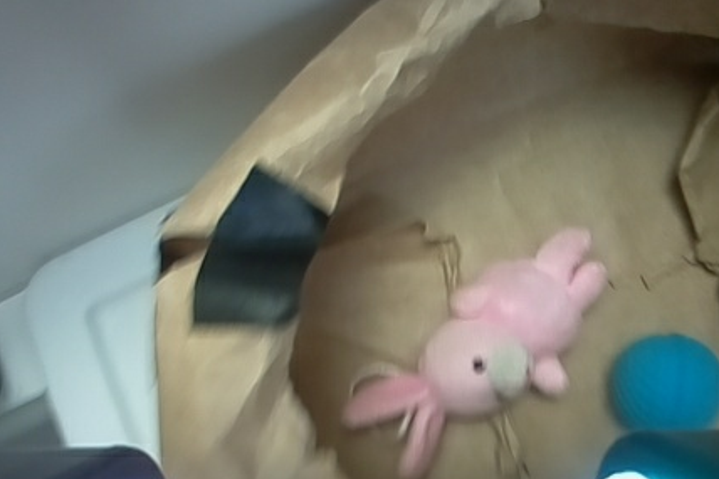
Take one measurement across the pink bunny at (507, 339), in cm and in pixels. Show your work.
Actual span ≈ 10.1 cm
Edge pixels: (364, 426), (605, 281)
Apparent span = √((605 − 364)² + (426 − 281)²) = 281 px
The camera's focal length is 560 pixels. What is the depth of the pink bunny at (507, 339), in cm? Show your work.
Distance from the camera = focal length × actual span / apparent span = 560 × 10.1 / 281 = 20.1 cm
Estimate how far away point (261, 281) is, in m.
0.117
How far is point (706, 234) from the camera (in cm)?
21.6
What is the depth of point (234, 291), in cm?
11.7
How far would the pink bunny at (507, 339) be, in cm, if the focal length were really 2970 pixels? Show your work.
Distance from the camera = focal length × actual span / apparent span = 2970 × 10.1 / 281 = 106.8 cm
